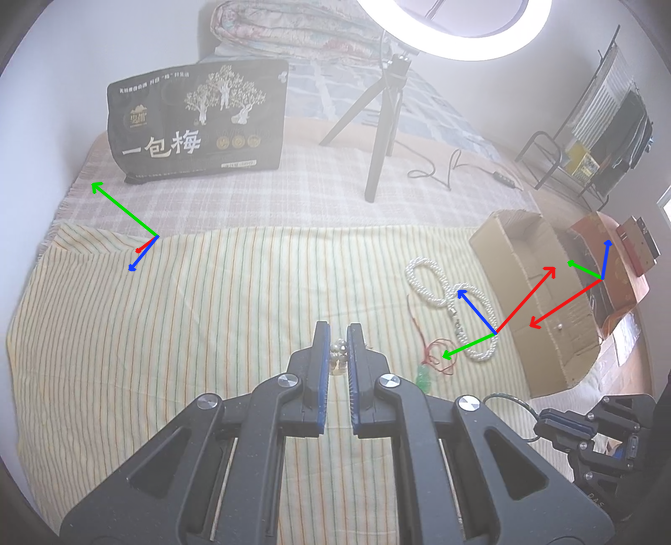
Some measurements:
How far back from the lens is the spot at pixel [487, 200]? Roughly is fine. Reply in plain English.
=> Roughly 0.42 meters.
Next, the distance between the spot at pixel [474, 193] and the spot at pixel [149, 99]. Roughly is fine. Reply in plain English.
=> Around 0.53 meters.
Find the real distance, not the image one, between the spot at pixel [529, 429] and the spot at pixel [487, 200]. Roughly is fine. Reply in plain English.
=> Close to 0.40 meters.
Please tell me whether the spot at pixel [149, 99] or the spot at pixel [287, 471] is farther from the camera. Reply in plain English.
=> the spot at pixel [149, 99]
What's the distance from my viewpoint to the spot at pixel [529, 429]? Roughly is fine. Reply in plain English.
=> The spot at pixel [529, 429] sits about 0.21 meters away.
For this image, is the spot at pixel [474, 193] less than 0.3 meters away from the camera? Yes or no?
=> No
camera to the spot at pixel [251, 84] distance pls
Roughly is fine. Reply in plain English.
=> 0.23 meters, roughly.
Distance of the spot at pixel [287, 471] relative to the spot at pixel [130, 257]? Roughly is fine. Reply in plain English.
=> 0.25 meters
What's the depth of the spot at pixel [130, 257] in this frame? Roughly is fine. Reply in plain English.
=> It's roughly 0.21 meters from the lens.
